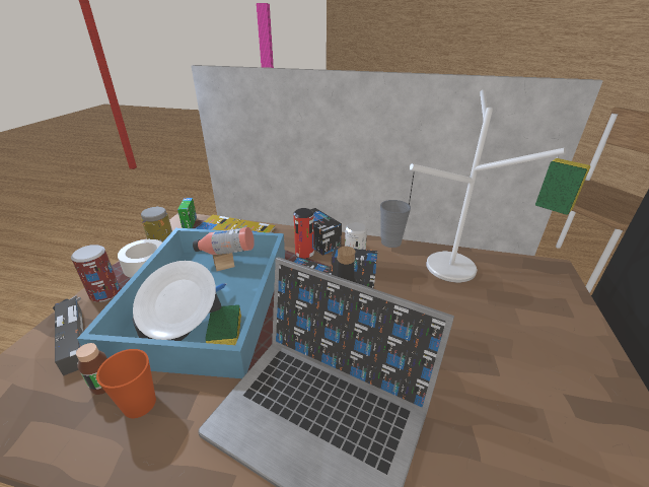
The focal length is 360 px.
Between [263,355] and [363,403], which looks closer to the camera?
[363,403]

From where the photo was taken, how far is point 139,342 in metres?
0.633

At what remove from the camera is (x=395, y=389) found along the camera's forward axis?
23.76 inches

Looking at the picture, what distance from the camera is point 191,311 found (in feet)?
2.318

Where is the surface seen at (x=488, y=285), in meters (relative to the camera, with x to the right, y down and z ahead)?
(0.411, 0.106, 0.894)

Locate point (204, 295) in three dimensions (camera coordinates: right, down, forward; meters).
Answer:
(-0.242, 0.105, 0.717)

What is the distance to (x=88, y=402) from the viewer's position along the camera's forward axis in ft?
2.026

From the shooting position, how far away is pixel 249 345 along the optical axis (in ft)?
2.225

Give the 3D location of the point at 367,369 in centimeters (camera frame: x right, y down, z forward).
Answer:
(7.5, 22.0, 62.0)

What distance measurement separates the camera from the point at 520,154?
1105mm

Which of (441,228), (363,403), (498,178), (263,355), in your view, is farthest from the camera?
(441,228)

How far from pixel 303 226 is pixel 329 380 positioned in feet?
1.356

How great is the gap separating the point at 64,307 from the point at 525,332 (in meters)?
0.987

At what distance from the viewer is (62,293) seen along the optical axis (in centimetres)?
186.4

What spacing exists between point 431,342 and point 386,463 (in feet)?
0.614

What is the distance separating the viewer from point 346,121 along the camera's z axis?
117.5cm

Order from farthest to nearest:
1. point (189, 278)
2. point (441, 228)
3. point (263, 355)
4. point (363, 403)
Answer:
1. point (441, 228)
2. point (189, 278)
3. point (263, 355)
4. point (363, 403)

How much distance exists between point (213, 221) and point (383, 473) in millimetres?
866

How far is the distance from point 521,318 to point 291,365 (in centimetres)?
52.4

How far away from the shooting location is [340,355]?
0.639 m

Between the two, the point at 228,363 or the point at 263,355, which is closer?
the point at 228,363

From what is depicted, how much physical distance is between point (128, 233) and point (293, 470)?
2288 millimetres

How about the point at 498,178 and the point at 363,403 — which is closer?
the point at 363,403
